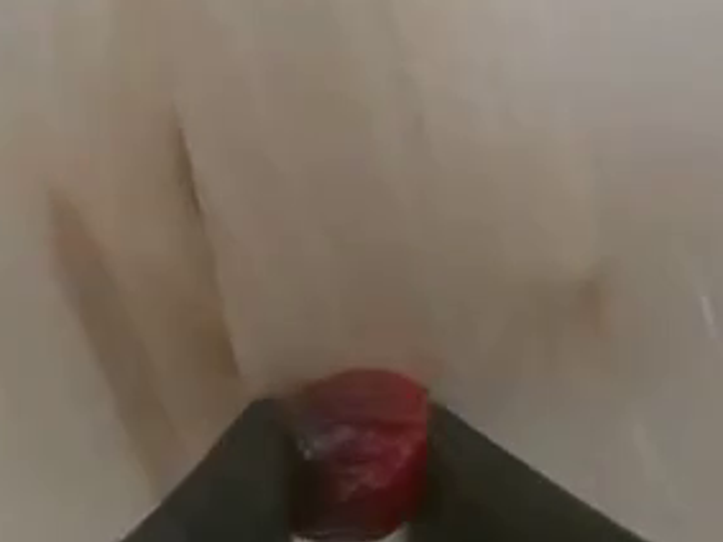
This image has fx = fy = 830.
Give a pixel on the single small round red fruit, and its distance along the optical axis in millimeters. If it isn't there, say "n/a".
(358, 428), 90 millimeters
